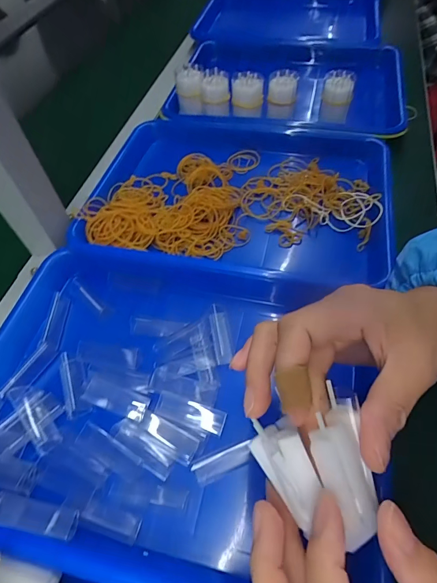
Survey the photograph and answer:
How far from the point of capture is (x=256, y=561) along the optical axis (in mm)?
154

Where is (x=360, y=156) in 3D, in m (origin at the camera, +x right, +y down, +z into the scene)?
(0.176, -0.167, 0.446)

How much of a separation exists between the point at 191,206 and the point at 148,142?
17.1 cm

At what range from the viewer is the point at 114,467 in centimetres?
26.6

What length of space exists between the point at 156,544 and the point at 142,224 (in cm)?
28.5

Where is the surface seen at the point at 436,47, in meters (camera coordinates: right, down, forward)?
(0.579, -0.649, 0.958)

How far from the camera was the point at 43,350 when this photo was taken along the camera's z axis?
0.332 metres

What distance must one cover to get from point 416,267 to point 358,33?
2.542ft

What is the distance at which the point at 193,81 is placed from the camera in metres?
0.478

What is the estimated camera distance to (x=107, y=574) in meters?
0.215

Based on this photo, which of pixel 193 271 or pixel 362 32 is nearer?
pixel 193 271

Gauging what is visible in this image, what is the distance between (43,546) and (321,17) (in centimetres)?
93.6

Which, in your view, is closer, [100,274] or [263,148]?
[100,274]

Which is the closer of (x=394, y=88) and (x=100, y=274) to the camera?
(x=100, y=274)

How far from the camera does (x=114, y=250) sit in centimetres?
36.0

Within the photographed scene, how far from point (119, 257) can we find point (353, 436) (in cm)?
26.8

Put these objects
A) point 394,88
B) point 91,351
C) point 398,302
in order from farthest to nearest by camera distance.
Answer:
point 394,88, point 91,351, point 398,302

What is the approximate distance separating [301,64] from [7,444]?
26.11 inches

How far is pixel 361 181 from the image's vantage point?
42.7 centimetres

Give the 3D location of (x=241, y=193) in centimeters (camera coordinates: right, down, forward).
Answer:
(2.7, -11.6, 42.8)

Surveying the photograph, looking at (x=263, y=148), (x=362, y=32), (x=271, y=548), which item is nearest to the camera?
(x=271, y=548)

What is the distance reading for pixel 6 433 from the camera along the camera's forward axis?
0.900 ft

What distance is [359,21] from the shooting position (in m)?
0.751
